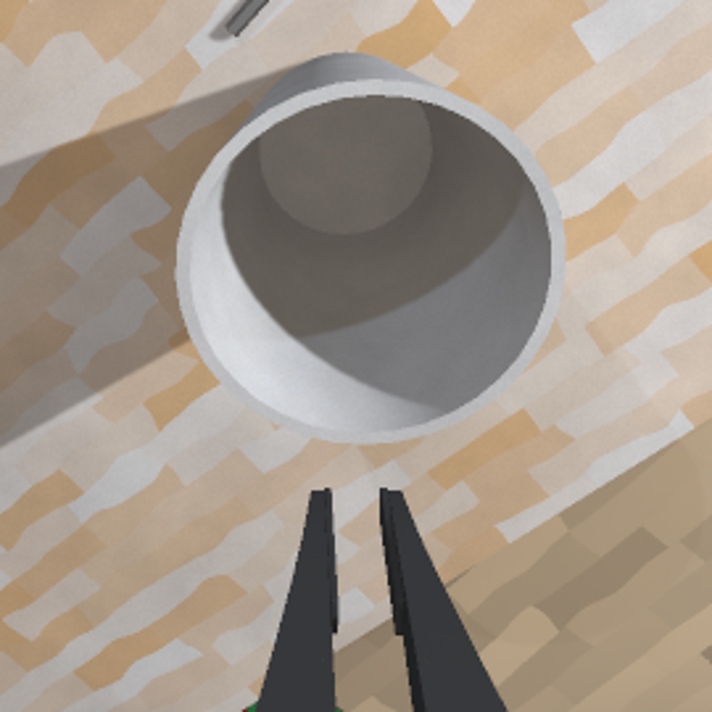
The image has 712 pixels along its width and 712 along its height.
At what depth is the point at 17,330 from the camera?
33.5cm

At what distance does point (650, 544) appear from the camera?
387mm

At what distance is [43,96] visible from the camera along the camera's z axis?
0.303 meters

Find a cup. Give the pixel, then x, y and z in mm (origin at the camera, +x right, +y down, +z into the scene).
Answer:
(370, 254), at (4, -30, 310)

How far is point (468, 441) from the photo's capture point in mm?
362

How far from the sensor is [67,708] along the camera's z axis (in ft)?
1.324

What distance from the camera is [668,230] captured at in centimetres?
33.4
